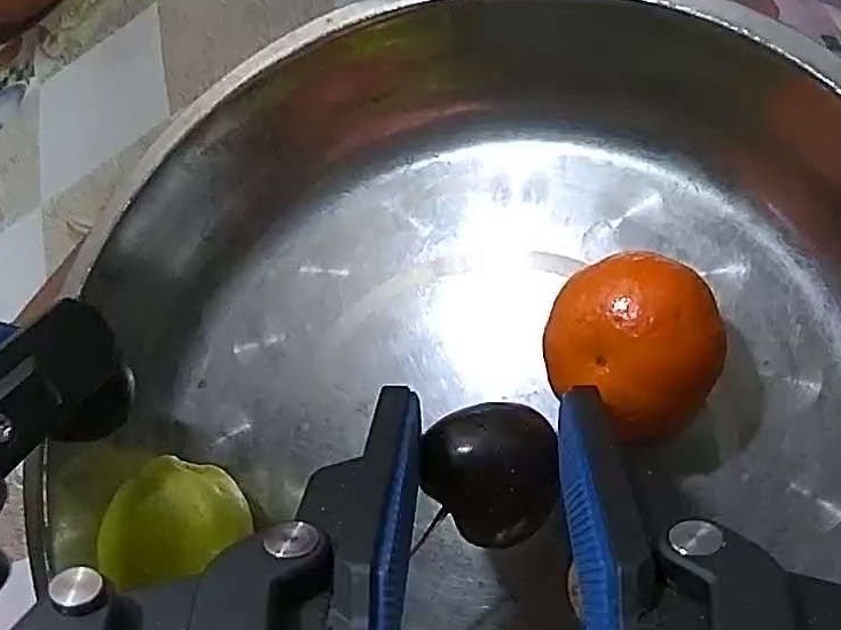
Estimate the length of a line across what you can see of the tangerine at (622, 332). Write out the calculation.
Real size ≈ 3.5 cm
Endpoints: (559, 290), (712, 391)
Size in the image = √((712 − 559)² + (391 − 290)²) = 183 px
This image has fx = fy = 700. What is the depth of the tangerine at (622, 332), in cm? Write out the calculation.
Depth = focal length × real size / size in the image = 700 × 3.5 / 183 = 13.4 cm
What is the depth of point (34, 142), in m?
0.24
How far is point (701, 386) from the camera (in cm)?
12.5
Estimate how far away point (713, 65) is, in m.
0.15
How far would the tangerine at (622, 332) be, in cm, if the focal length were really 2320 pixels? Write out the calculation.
Depth = focal length × real size / size in the image = 2320 × 3.5 / 183 = 44.4 cm
